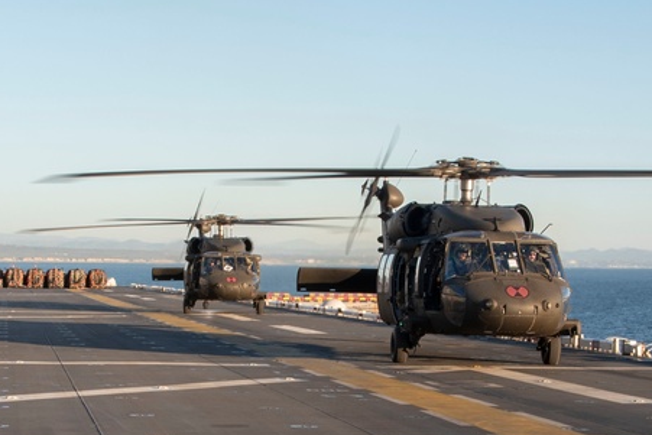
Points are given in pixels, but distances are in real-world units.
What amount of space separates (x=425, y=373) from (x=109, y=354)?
7309mm

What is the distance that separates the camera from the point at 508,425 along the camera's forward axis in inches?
612

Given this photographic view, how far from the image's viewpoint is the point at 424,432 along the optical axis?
581 inches

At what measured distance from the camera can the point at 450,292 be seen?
21931mm

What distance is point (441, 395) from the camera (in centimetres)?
1910

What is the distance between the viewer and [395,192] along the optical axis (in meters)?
26.4

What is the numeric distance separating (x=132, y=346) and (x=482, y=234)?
33.2ft

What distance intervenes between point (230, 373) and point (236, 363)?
2.29 metres

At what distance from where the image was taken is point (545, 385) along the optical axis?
20.8 m

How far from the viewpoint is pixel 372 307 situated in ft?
220

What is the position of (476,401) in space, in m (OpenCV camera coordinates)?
(2.14, 2.65, 18.35)

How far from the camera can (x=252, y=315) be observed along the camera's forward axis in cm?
4636

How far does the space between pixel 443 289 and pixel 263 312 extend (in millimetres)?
27843

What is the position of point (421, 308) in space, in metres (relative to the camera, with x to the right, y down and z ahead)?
(1.70, 1.65, 22.96)

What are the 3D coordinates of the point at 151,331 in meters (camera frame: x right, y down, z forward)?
(-5.02, 3.29, 35.63)

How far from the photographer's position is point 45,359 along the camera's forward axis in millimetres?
24897

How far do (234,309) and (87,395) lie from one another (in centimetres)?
3371

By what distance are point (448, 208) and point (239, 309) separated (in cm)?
2879
